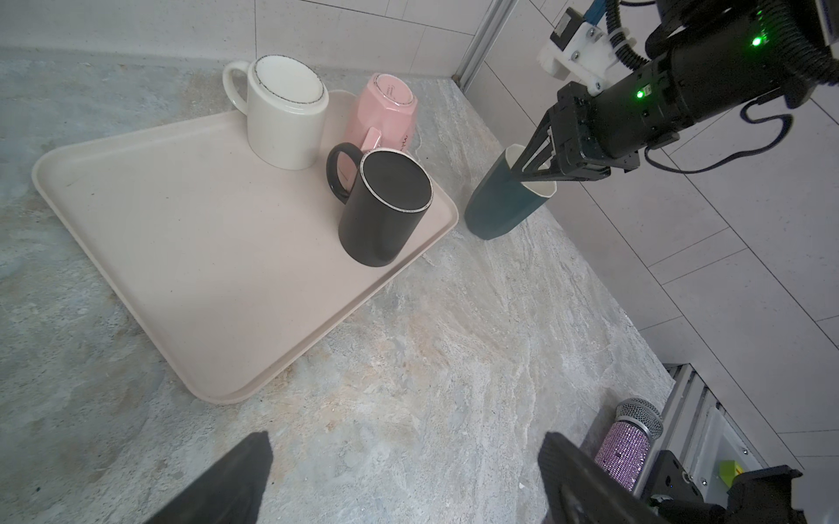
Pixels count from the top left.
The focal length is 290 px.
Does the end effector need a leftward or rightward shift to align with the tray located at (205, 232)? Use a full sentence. Relative to my fingers, the tray located at (205, 232) is on my left.
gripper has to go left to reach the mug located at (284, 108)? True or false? true
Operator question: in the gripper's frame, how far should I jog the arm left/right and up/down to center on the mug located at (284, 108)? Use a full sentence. To line the gripper up with the mug located at (284, 108) in its own frame, it should move 12.5 centimeters left and 9.5 centimeters up.
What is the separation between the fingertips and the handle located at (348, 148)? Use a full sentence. From the fingertips, the distance to the handle located at (348, 148) comes to 28.4 centimeters.
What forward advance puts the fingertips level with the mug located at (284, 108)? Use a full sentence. The remaining forward travel before the fingers are even with the mug located at (284, 108) is 27.5 centimeters.
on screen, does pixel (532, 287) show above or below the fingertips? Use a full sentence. In the frame, pixel (532, 287) is above the fingertips.
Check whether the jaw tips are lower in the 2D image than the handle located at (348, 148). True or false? True.
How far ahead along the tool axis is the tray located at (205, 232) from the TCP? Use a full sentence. The approach depth from the fingertips to the tray located at (205, 232) is about 21.2 centimeters.
